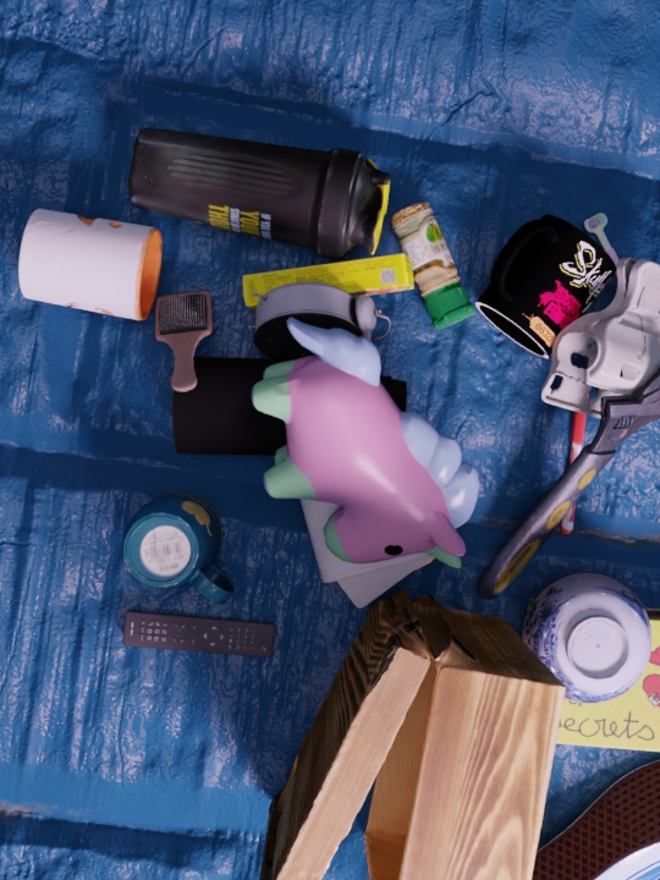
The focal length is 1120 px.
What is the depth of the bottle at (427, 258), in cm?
101.3
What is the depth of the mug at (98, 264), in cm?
98.2
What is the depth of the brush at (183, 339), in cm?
97.2
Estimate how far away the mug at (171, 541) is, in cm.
98.0
